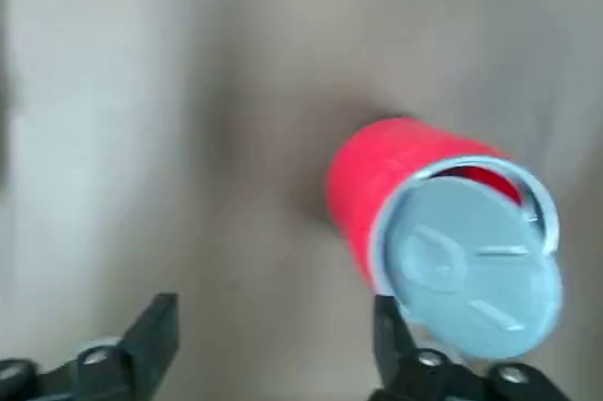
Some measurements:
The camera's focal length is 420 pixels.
<question>Is the lid at pixel (469, 271) on the gripper's right or left side?</question>
<answer>right</answer>
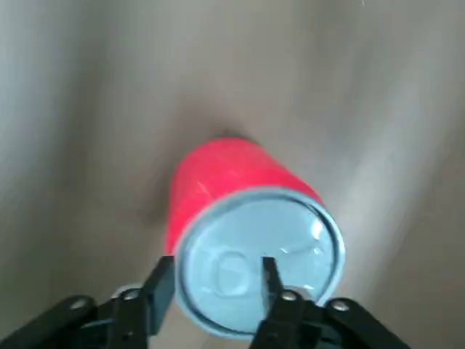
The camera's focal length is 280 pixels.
<question>Is the lid at pixel (281, 225) on the gripper's right or left side?</question>
<answer>right</answer>
